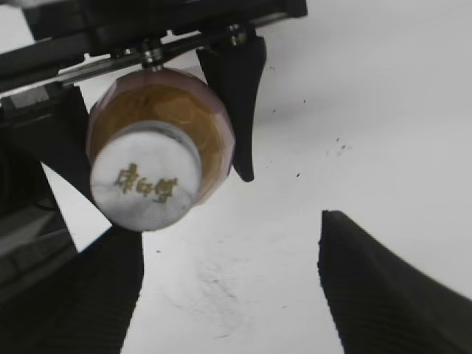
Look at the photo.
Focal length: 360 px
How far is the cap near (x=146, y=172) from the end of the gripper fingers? 3.8 centimeters
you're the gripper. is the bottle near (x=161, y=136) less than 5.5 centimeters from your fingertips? yes
